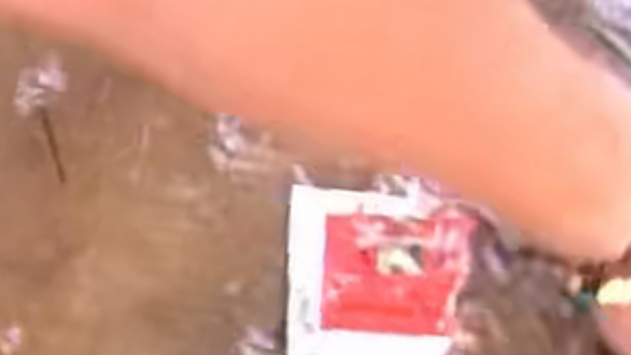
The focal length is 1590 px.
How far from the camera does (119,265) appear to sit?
590 millimetres

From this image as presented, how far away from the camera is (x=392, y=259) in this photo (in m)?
0.589

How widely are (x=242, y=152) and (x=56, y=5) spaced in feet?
0.932

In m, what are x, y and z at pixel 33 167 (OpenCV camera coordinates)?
(-0.107, -0.004, 0.596)

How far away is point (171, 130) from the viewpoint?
59.5cm

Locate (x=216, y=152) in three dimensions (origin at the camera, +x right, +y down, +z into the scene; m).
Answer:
(-0.037, -0.009, 0.594)

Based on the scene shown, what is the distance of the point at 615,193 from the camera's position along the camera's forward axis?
426 millimetres

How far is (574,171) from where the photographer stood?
409 mm

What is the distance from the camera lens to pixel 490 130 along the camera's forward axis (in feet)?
1.246

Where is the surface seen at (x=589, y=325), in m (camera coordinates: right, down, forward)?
(0.099, 0.054, 0.589)

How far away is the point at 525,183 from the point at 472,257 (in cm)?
18.1

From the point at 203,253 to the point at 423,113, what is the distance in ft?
0.776

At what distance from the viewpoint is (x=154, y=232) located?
593 millimetres

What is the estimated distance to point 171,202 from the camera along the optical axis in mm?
594

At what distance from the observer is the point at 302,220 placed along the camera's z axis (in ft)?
1.941

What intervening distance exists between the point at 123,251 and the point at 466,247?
0.127 metres
